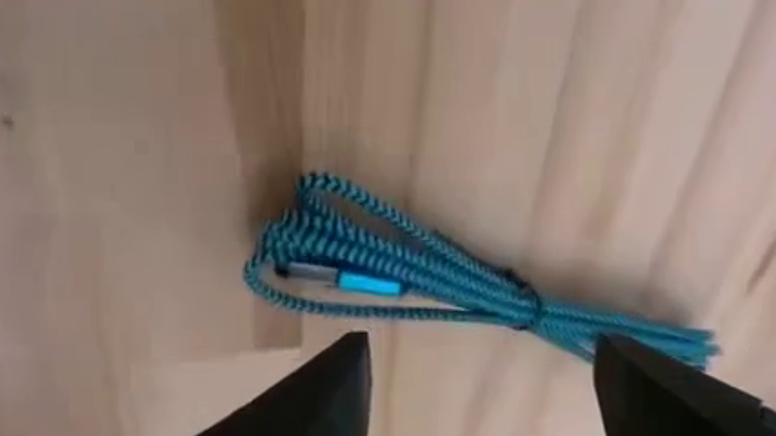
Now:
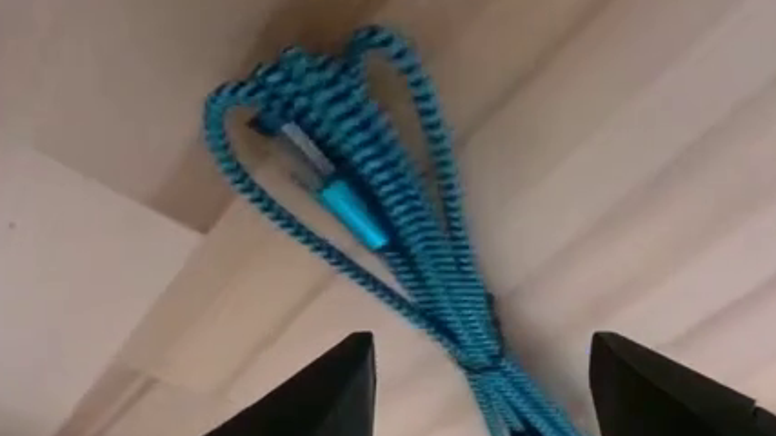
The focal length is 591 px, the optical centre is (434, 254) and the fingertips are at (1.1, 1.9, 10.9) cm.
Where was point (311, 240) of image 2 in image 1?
[360, 311]
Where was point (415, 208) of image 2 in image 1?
[397, 259]
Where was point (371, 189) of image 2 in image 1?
[363, 267]
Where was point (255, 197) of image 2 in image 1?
[309, 308]
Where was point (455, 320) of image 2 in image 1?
[485, 304]
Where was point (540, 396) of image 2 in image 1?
[600, 317]
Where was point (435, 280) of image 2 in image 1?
[447, 288]
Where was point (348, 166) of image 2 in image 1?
[341, 263]
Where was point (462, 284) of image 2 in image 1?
[468, 279]
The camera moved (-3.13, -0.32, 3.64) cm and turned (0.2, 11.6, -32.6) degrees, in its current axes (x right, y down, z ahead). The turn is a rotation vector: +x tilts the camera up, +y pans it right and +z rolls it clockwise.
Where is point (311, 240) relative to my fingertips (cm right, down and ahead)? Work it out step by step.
Match in image 1: (360, 311)
Lens distortion: small
With the camera's turn undone = (360, 311) rotated by (-0.2, -11.6, 32.6) degrees = (219, 230)
Parallax in x = 219 - 311 = -92 px
Pixels from centre = 219 - 434 = -215 px
Depth = (focal length * move right - pixels from centre * move ahead) / parallax = (591 * (-3.13) - (-215) * 3.64) / (-92) = (-1849.83 - (-782.6)) / (-92) = -1067.23 / (-92) = 11.6 cm
Right of the camera = (x - centre x) * depth / focal length = (311 - 434) * 11.6 / 591 = -2.4 cm
Down from the camera = (y - centre y) * depth / focal length = (240 - 254) * 11.6 / 591 = -0.3 cm
Offset = (right, down, depth) - fingertips = (-2.4, -0.3, 11.6) - (1.1, 1.9, 10.9) = (-3.5, -2.2, 0.7) cm
Would closing now pinch that exact spot? maybe
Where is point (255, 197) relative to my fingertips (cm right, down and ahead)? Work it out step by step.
Match in image 1: (309, 308)
Lens distortion: small
With the camera's turn undone = (309, 308) rotated by (-0.2, -11.6, 32.6) degrees = (172, 198)
Parallax in x = 172 - 255 = -83 px
Pixels from centre = 172 - 434 = -262 px
Depth = (focal length * move right - pixels from centre * move ahead) / parallax = (591 * (-3.13) - (-262) * 3.64) / (-83) = (-1849.83 - (-953.68)) / (-83) = -896.15 / (-83) = 10.8 cm
Right of the camera = (x - centre x) * depth / focal length = (255 - 434) * 10.8 / 591 = -3.3 cm
Down from the camera = (y - centre y) * depth / focal length = (197 - 254) * 10.8 / 591 = -1.0 cm
Offset = (right, down, depth) - fingertips = (-3.3, -1.0, 10.8) - (1.1, 1.9, 10.9) = (-4.4, -2.9, -0.1) cm
Would closing now pinch that exact spot? no
